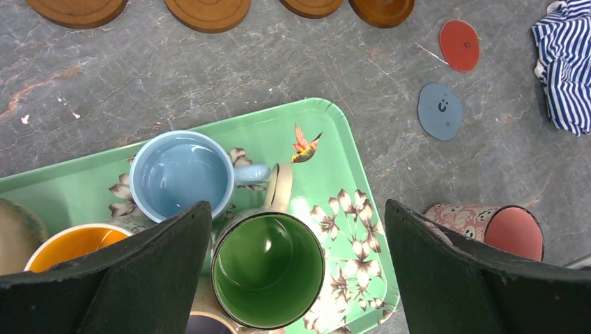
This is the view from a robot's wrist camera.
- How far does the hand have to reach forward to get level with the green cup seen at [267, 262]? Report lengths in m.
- Roughly 0.06 m.
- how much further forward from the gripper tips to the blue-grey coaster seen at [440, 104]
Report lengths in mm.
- That'd be 289 mm.
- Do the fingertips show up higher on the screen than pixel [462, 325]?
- Yes.
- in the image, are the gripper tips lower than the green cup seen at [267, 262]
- No.
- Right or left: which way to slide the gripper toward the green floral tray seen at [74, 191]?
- Confirmed: left.
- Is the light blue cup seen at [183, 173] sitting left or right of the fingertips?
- It's left for the light blue cup seen at [183, 173].
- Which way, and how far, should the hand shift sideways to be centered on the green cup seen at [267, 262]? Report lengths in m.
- 0.04 m left, roughly.
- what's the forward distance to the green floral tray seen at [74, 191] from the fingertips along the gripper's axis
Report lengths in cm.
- Approx. 11 cm.
